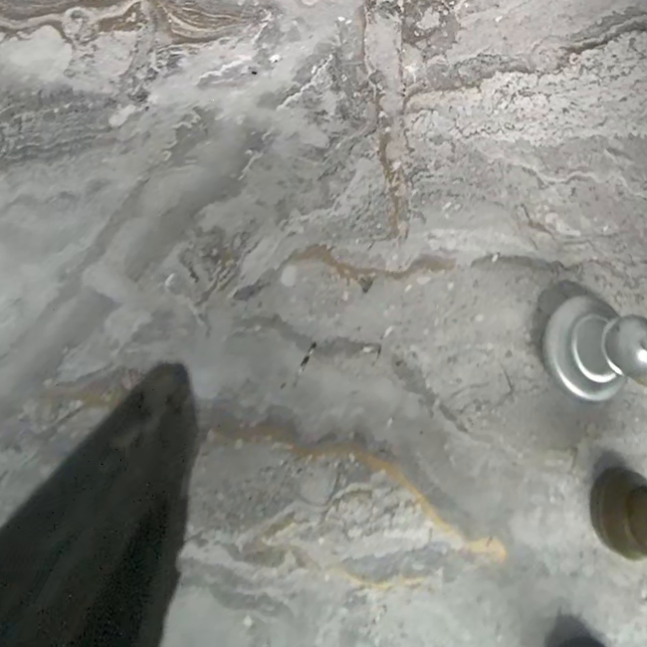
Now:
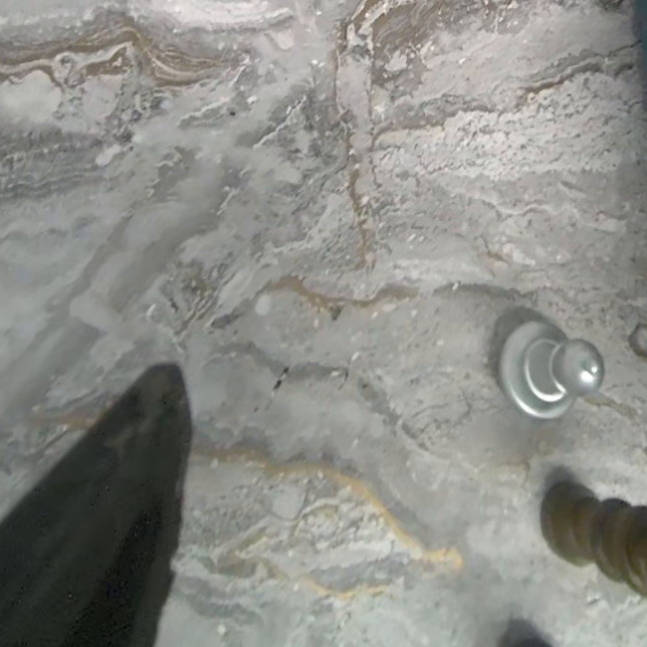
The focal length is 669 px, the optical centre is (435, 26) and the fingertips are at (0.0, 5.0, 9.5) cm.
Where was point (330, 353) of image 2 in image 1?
[361, 328]
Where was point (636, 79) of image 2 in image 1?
out of view
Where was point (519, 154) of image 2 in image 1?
[561, 118]
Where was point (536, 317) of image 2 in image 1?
[583, 291]
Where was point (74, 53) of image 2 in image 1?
[85, 7]
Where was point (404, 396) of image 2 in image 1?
[441, 375]
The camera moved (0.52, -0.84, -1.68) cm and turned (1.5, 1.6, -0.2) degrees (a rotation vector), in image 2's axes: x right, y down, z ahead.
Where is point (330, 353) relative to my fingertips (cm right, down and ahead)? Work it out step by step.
In image 1: (361, 328)
Lens distortion: small
Without the rotation = (361, 328) rotated by (-1.5, -1.6, 0.2) degrees = (340, 350)
Disparity in x = 340 - 330 = 10 px
Pixels from centre = 340 - 435 = -95 px
Depth = (focal length * move right - pixels from centre * move ahead) / disparity = (669 * 0.52 - (-95) * (-1.68)) / 10 = (347.88 - 159.6) / 10 = 188.28 / 10 = 18.8 cm
Right of the camera ~ -2.9 cm
Down from the camera ~ 8.6 cm
Offset = (right, down, depth) - fingertips = (-2.9, 8.6, 18.8) - (0.0, 5.0, 9.5) = (-2.9, 3.6, 9.3) cm
Would closing now pinch that exact spot? no
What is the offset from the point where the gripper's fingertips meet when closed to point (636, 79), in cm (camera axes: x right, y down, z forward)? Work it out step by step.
In image 1: out of view, so can't triangulate
Depth ~ 25.8 cm
Right of the camera ~ 7.8 cm
Down from the camera ~ 1.9 cm
Offset = (right, down, depth) - fingertips = (7.8, 1.9, 25.8) - (0.0, 5.0, 9.5) = (7.8, -3.1, 16.3) cm
Would closing now pinch that exact spot? no
